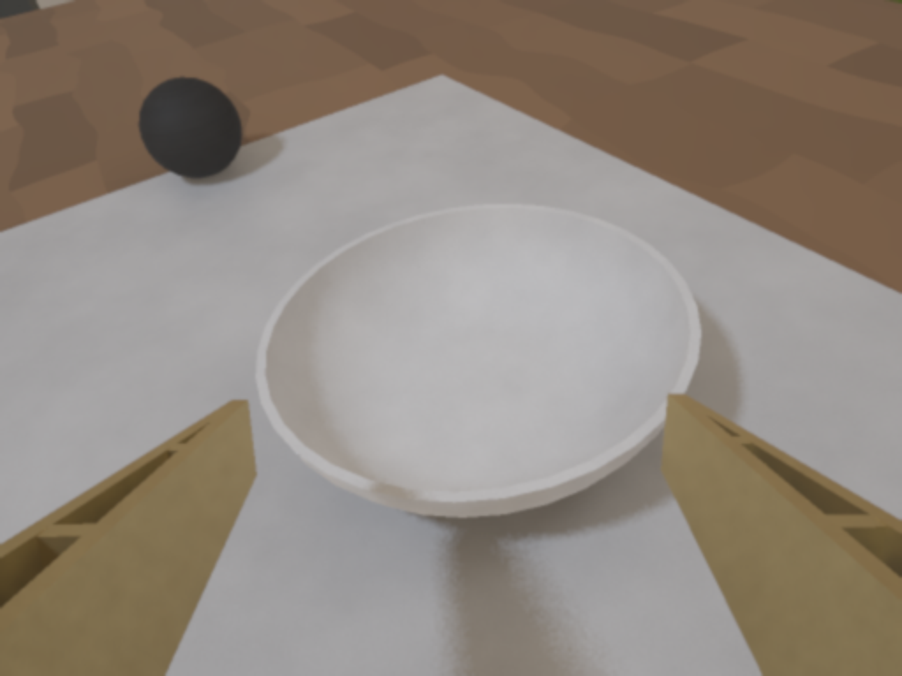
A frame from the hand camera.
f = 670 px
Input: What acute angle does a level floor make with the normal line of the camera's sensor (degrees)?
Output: 41
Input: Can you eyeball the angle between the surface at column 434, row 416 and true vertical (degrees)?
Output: 90
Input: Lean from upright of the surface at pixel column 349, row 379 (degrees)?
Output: 57
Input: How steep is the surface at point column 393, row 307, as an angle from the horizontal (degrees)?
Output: 38
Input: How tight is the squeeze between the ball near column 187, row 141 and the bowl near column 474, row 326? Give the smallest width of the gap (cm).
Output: 16.5
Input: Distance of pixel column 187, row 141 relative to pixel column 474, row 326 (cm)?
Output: 21.4
